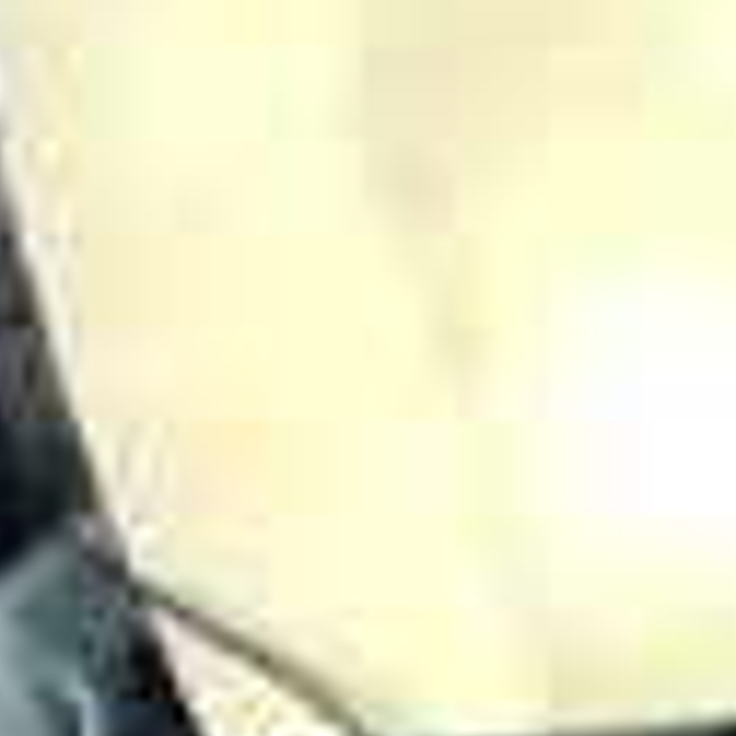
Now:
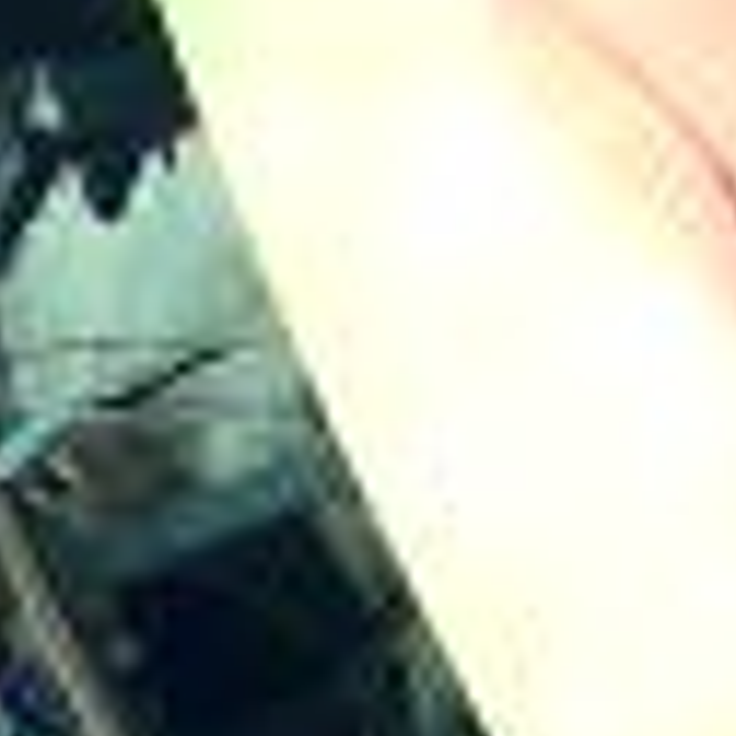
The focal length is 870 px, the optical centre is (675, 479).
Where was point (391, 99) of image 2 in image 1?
out of view
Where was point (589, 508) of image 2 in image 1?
[212, 140]
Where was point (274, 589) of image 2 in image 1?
out of view
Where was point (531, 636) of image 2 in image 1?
[135, 305]
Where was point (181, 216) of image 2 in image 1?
out of view
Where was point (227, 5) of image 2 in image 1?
out of view
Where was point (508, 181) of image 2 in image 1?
out of view
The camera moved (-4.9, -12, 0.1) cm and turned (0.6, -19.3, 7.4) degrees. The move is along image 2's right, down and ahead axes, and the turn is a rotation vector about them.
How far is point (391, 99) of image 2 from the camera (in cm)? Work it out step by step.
Same point in image 1: out of view, so can't triangulate
Depth: about 33.2 cm
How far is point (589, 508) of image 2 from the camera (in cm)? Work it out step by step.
Same point in image 1: (212, 140)
Lens distortion: too large to triangulate
Depth: about 34.1 cm
